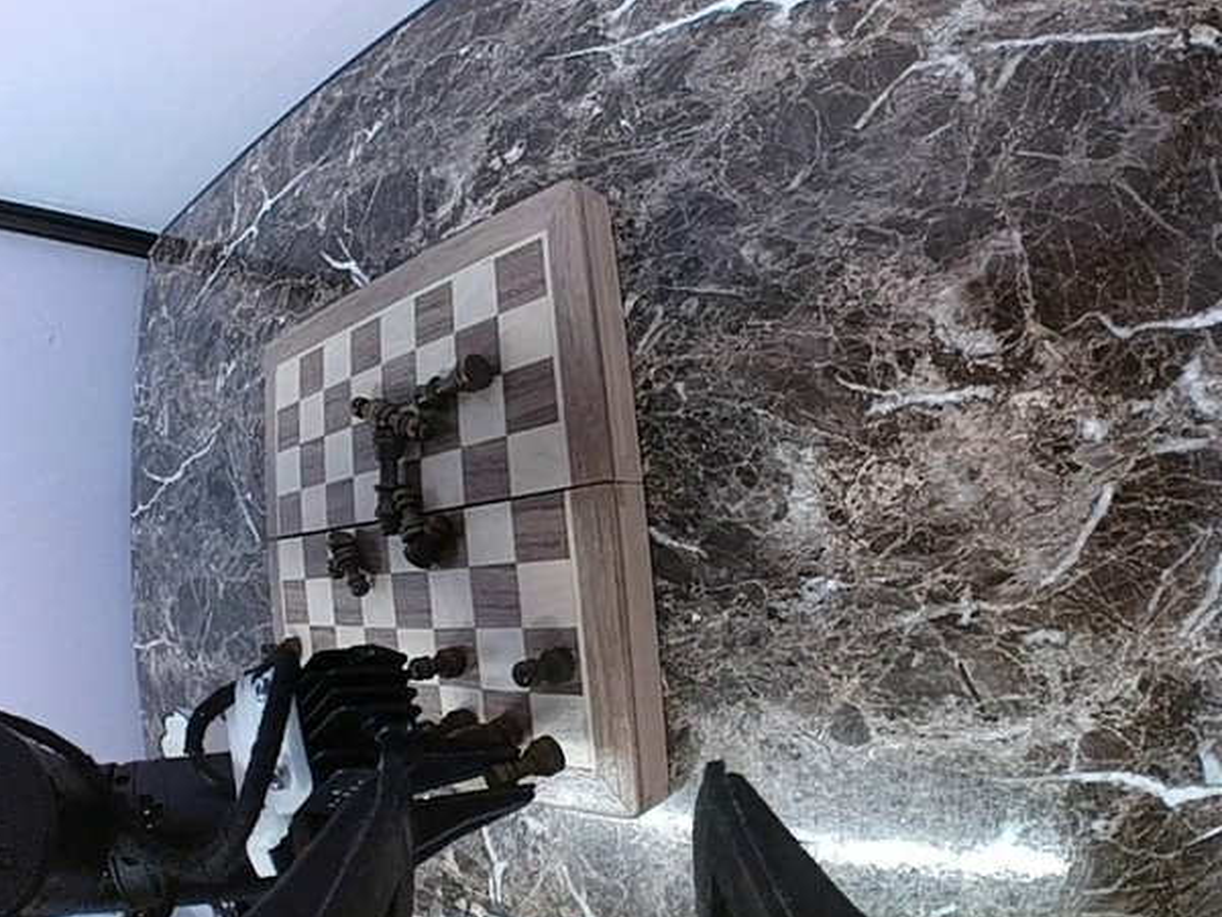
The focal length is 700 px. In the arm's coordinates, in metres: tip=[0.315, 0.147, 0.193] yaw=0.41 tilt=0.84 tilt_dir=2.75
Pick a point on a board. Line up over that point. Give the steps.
Board: at (532, 467)
Where the gripper would land: (862, 638)
Error right in the image ~ -0.137 m
Error up in the image ~ 0.071 m
Image right, in the arm's axes = (cos(yaw), sin(yaw)) = (cos(0.41), sin(0.41)) = (0.917, 0.399)
Image up, in the arm's axes = (-sin(yaw), cos(yaw)) = (-0.399, 0.917)
Move = error right * image right + error up * image up = -0.137 * (0.917, 0.399) + 0.071 * (-0.399, 0.917) = (-0.154, 0.010) m
Target = tip + move = (0.315, 0.147) + (-0.154, 0.010) = (0.161, 0.157) m
Distance to move = sqrt((-0.154)**2 + 0.010**2) = 0.154 m
Lined up already (within 0.02 m)? 0.154 >= 0.02, so no
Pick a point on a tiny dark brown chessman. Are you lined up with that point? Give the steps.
Tiny dark brown chessman: at (473, 375)
Where the gripper would land: (862, 638)
Error right in the image ~ -0.164 m
Error up in the image ~ 0.116 m
Image right, in the arm's axes = (cos(yaw), sin(yaw)) = (cos(0.41), sin(0.41)) = (0.917, 0.399)
Image up, in the arm's axes = (-sin(yaw), cos(yaw)) = (-0.399, 0.917)
Move = error right * image right + error up * image up = -0.164 * (0.917, 0.399) + 0.116 * (-0.399, 0.917) = (-0.197, 0.041) m
Target = tip + move = (0.315, 0.147) + (-0.197, 0.041) = (0.118, 0.188) m
Distance to move = sqrt((-0.197)**2 + 0.041**2) = 0.201 m
Lined up (within 0.02 m)? 0.201 >= 0.02, so no
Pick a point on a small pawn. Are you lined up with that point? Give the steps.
Small pawn: at (554, 667)
Where the gripper would land: (862, 638)
Error right in the image ~ -0.119 m
Error up in the image ~ -0.014 m
Image right, in the arm's axes = (cos(yaw), sin(yaw)) = (cos(0.41), sin(0.41)) = (0.917, 0.399)
Image up, in the arm's axes = (-sin(yaw), cos(yaw)) = (-0.399, 0.917)
Move = error right * image right + error up * image up = -0.119 * (0.917, 0.399) + (-0.014) * (-0.399, 0.917) = (-0.104, -0.060) m
Target = tip + move = (0.315, 0.147) + (-0.104, -0.060) = (0.211, 0.087) m
Distance to move = sqrt((-0.104)**2 + (-0.060)**2) = 0.120 m
Lined up (within 0.02 m)? 0.120 >= 0.02, so no
